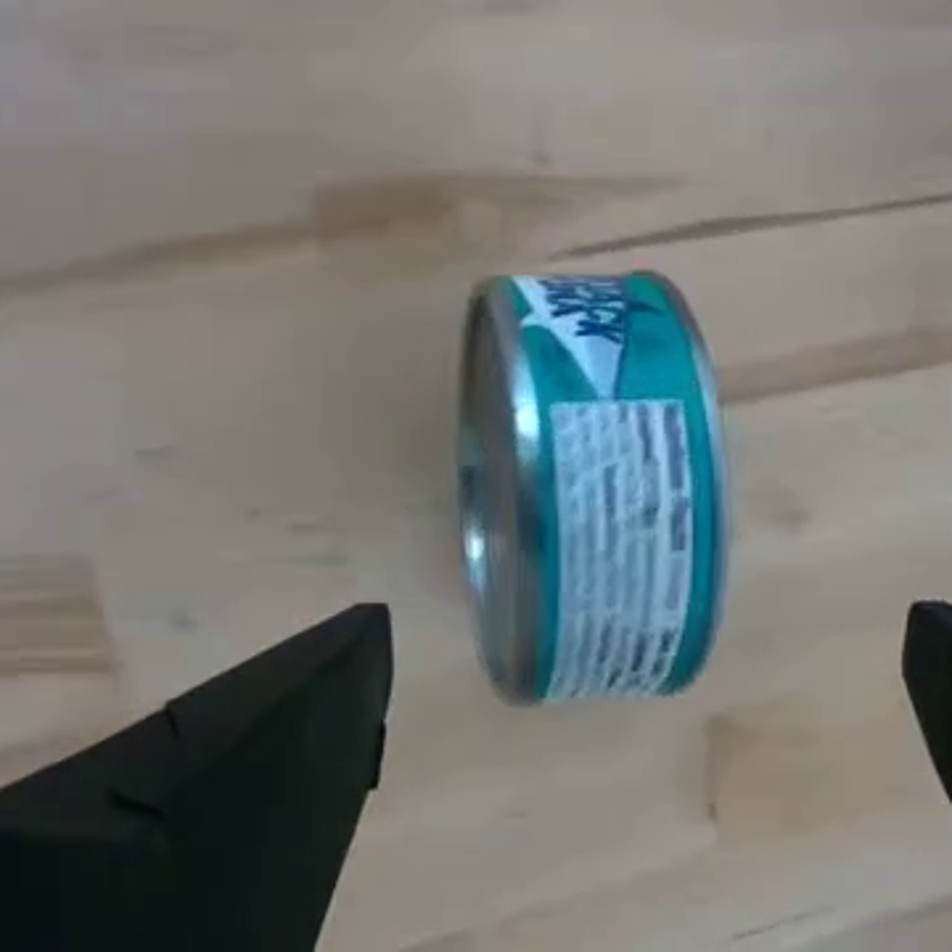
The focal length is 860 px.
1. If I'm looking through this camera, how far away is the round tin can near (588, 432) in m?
0.131
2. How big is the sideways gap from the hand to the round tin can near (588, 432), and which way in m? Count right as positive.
-0.008
